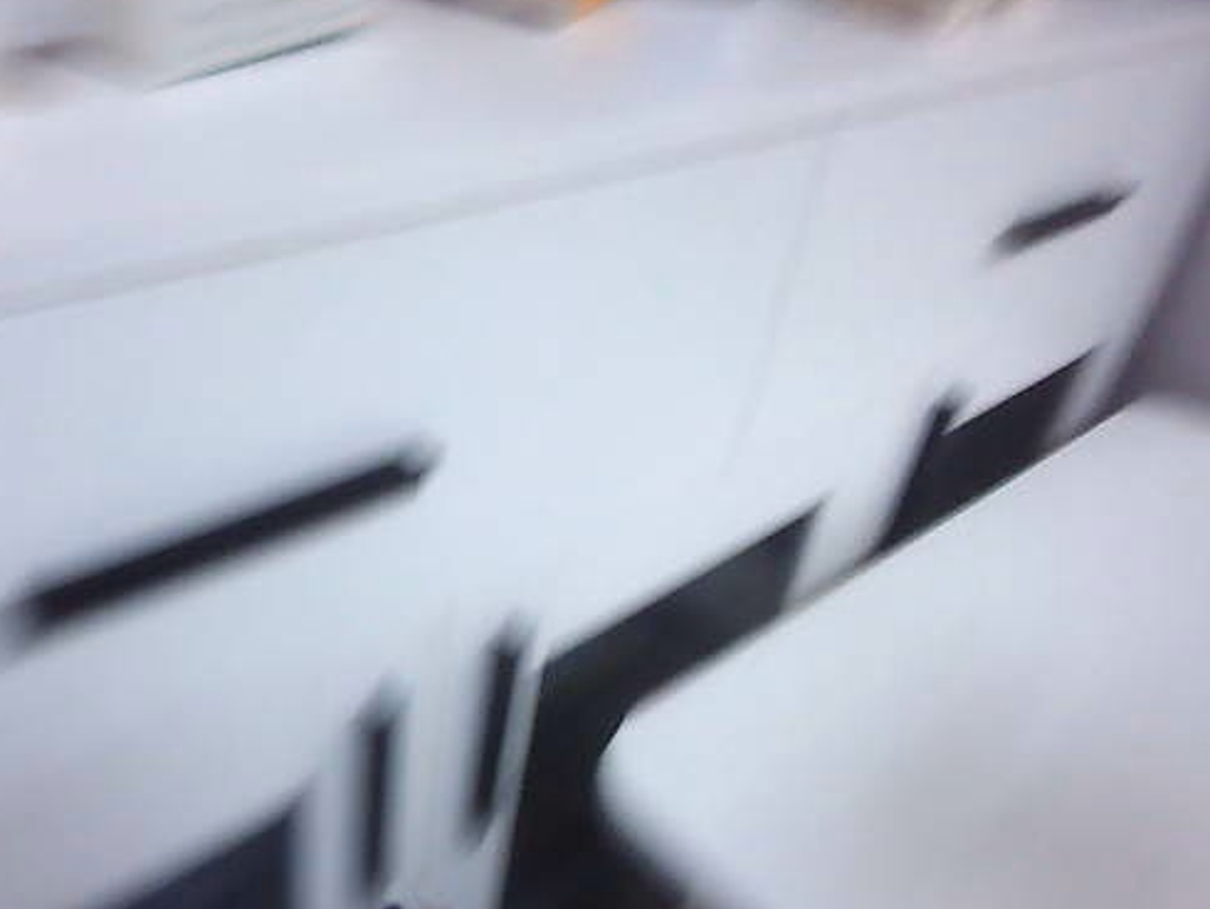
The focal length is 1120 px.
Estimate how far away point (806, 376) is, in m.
0.597
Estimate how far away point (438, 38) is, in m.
0.423
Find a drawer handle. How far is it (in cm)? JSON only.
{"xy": [62, 601], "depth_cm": 32.3}
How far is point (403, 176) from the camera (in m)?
0.339
